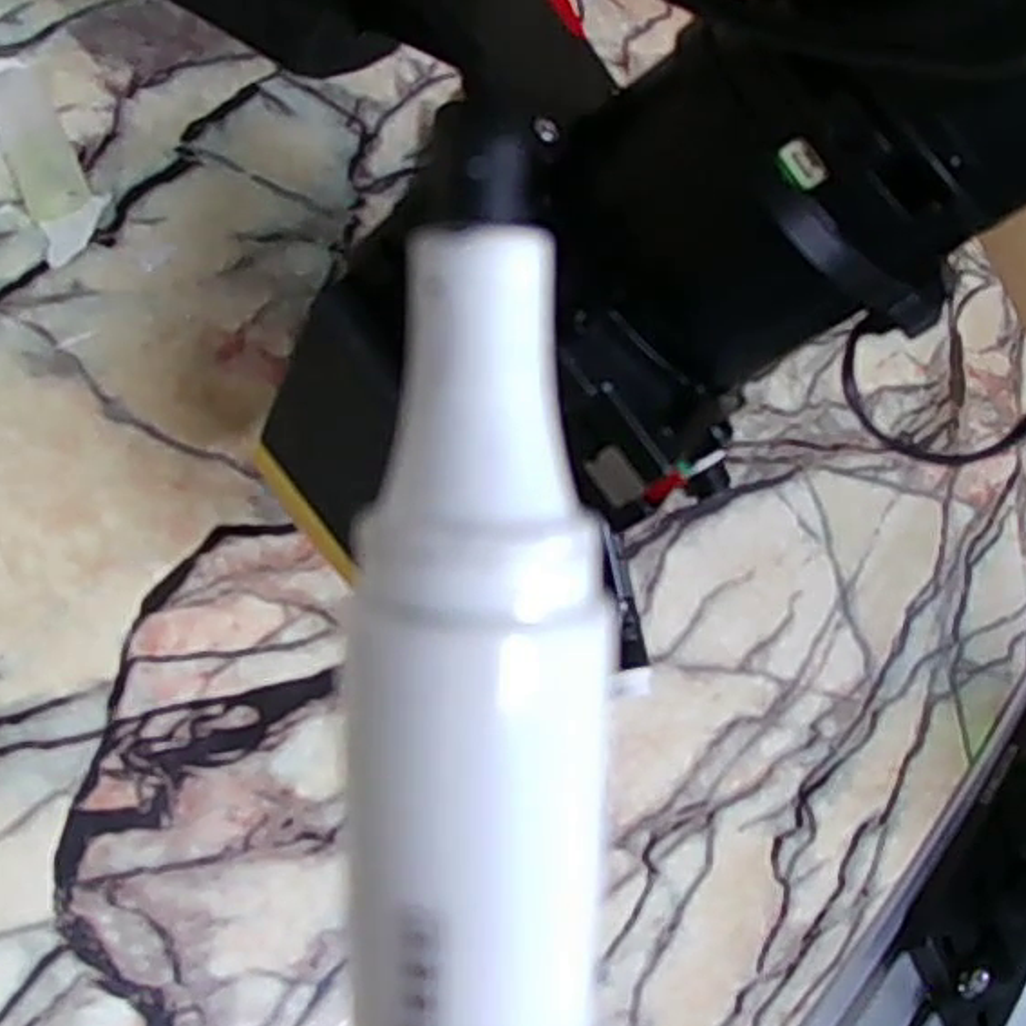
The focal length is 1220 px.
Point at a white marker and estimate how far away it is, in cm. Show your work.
Position in the image: (484, 639)
Endpoints: (350, 849), (603, 849)
Size in pixels = 603 - 350 = 253 px
Real size ~ 1.3 cm
Depth = focal length * real size / size in pixels = 1220 * 1.3 / 253 = 6.3 cm
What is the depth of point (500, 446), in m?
0.060
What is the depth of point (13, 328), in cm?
25.5
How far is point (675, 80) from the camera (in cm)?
18.6
